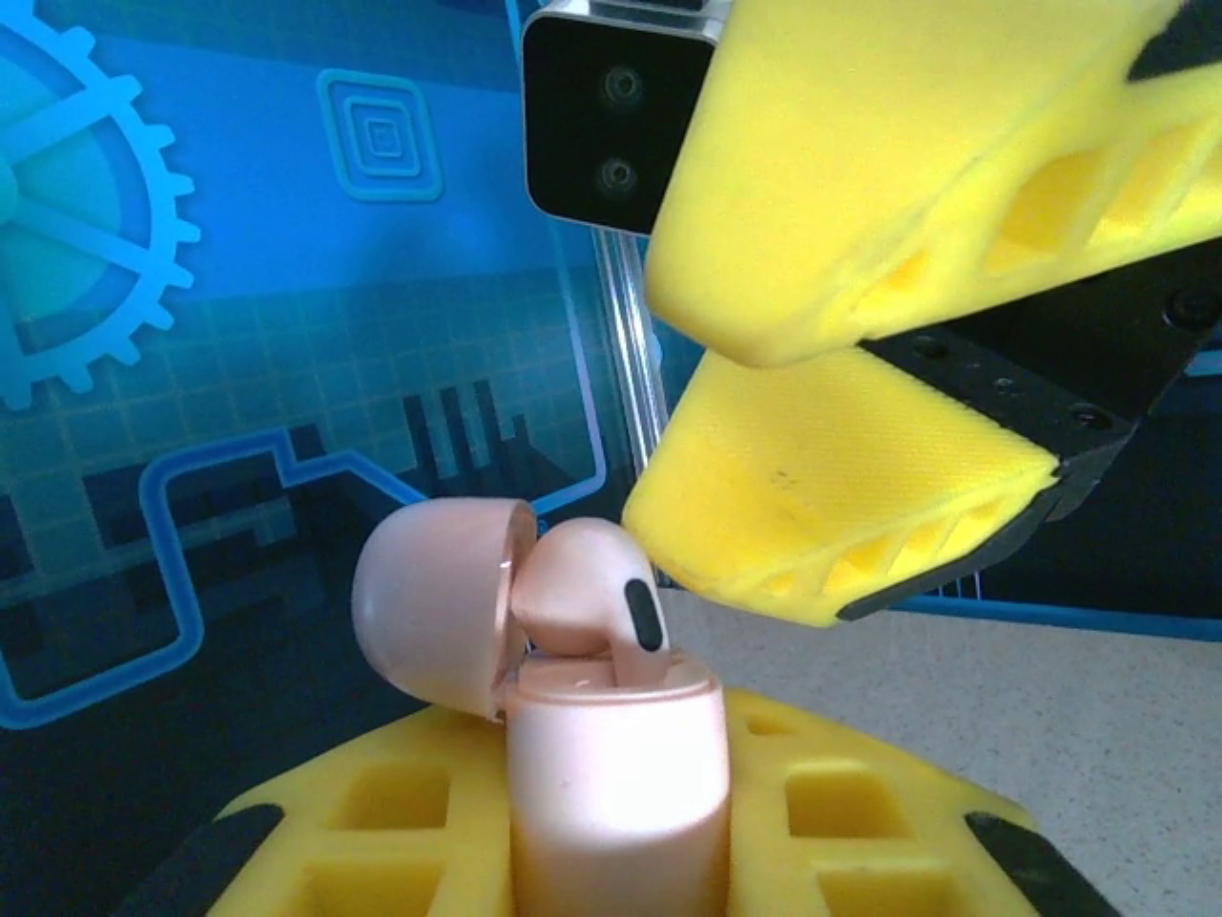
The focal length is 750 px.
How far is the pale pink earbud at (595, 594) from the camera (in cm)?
7.1
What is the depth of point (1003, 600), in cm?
71.9
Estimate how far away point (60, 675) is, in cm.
48.9
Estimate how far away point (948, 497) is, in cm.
9.7
